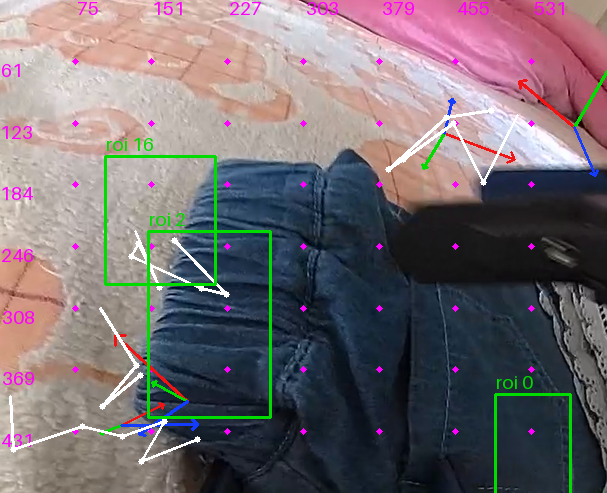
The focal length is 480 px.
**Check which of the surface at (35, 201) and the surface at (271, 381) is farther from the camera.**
surface at (35, 201)

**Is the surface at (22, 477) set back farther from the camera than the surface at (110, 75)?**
Nope

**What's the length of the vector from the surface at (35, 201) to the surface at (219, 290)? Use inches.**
4.1

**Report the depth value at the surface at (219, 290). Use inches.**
4.3

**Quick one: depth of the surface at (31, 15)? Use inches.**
12.3

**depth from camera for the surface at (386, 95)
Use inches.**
17.8

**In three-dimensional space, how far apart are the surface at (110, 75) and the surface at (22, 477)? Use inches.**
9.6

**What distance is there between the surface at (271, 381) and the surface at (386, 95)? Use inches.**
16.1

